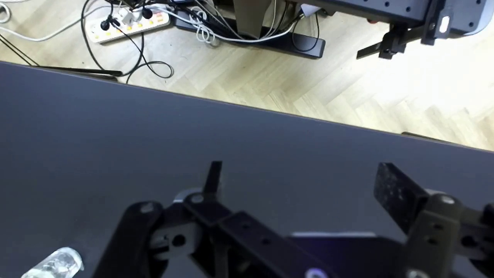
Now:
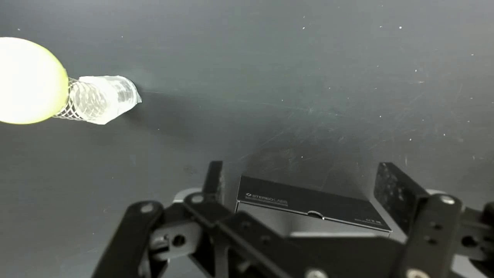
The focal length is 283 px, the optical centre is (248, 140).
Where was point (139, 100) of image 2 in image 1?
[81, 268]
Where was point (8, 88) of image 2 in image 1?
out of view
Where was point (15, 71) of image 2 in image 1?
out of view
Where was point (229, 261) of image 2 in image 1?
on the gripper
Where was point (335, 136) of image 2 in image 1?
out of view
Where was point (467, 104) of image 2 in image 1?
out of view
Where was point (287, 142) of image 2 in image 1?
out of view
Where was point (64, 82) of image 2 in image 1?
out of view
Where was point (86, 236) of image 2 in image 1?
out of view
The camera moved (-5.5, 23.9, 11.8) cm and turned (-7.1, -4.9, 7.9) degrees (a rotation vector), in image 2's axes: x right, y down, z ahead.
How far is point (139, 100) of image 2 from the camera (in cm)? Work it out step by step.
Match in image 1: (81, 268)
Lens distortion: small
Corrected for the turn = (81, 268) rotated by (7.1, 4.9, -7.9) degrees = (134, 241)
Shift in y = 241 - 100 = 141 px
Pixels from centre = 241 - 140 = 101 px
Depth = (focal length * move down - pixels from centre * move ahead) / shift = (283 * 23.9 - 101 * 11.8) / 141 = (6763.7 - 1191.8) / 141 = 5571.9 / 141 = 39.5 cm
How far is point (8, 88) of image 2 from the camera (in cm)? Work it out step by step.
Match in image 1: out of view, so can't triangulate
Estimated depth: about 23.7 cm
